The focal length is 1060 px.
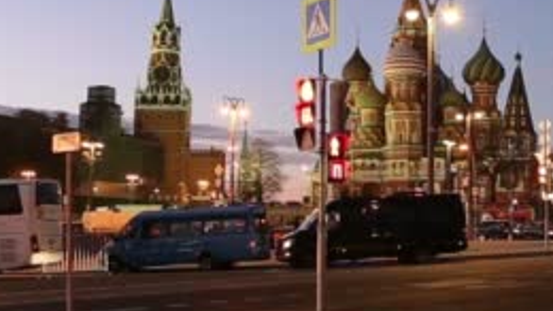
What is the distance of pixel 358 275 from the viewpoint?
28.7m

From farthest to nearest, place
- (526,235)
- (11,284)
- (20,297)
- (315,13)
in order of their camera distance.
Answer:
1. (526,235)
2. (11,284)
3. (20,297)
4. (315,13)

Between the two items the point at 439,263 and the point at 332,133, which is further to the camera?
the point at 439,263

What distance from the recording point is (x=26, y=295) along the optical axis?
24.2 meters

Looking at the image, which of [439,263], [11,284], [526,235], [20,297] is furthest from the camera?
[526,235]

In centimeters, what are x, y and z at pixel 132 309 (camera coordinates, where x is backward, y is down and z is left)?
(-1983, 281, 259)

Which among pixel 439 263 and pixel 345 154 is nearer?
pixel 345 154

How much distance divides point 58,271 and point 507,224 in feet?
134

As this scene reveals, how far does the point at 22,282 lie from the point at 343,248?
11.8m

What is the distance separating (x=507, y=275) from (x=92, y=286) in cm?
1060

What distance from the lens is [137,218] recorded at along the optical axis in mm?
39411

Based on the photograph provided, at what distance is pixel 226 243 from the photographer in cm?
3827

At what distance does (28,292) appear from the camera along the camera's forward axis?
24962mm

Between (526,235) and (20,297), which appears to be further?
(526,235)

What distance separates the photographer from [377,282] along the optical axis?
25718 mm

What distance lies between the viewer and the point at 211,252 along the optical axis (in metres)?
38.2

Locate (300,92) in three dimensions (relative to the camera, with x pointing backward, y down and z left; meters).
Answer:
(-15.66, -0.93, -0.37)

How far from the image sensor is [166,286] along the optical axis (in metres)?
26.2

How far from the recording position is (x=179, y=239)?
127ft

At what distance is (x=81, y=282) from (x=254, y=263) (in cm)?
1300

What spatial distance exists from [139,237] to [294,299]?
18647 millimetres

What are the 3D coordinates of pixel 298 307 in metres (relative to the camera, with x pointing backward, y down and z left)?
(-19.27, 2.75, -0.42)

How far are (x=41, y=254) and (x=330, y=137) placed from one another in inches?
899
